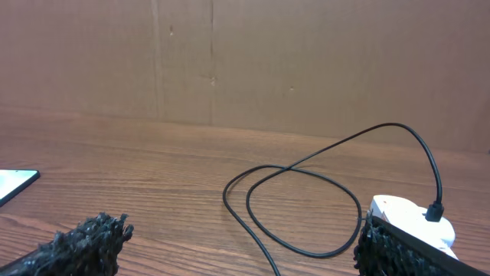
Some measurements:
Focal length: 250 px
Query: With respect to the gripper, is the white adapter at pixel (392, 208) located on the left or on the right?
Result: That's right.
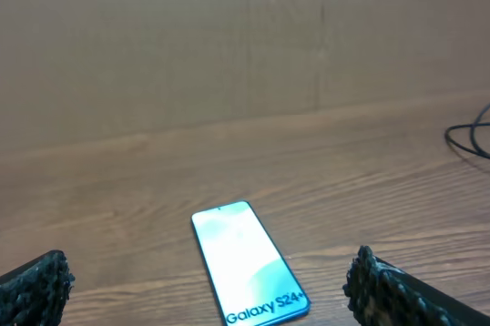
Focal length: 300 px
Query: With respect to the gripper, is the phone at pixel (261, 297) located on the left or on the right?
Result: That's right.
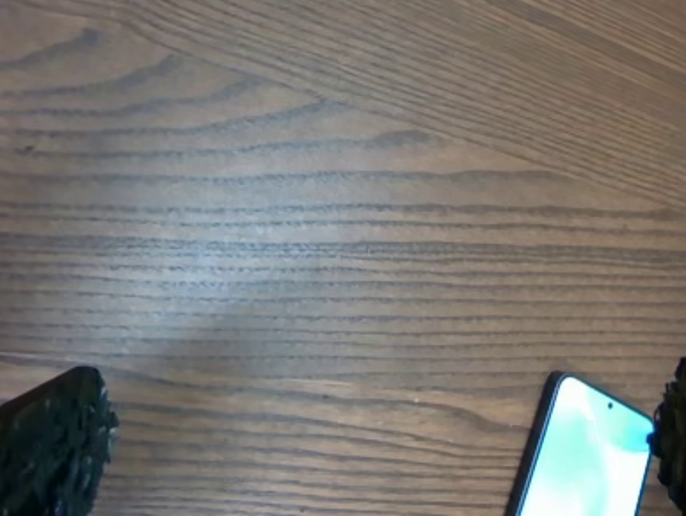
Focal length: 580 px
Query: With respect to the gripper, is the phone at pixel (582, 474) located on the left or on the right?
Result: That's right.
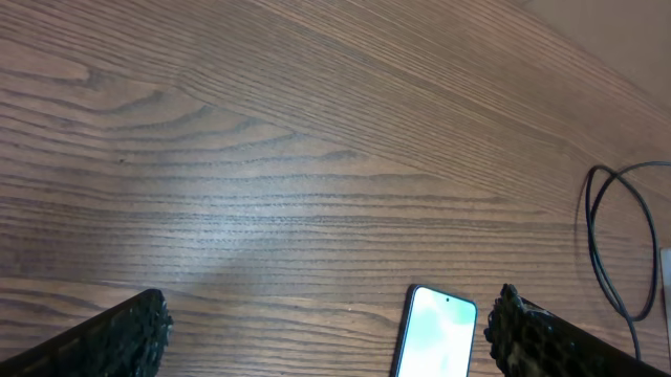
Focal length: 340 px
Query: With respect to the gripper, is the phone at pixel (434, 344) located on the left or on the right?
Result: That's right.
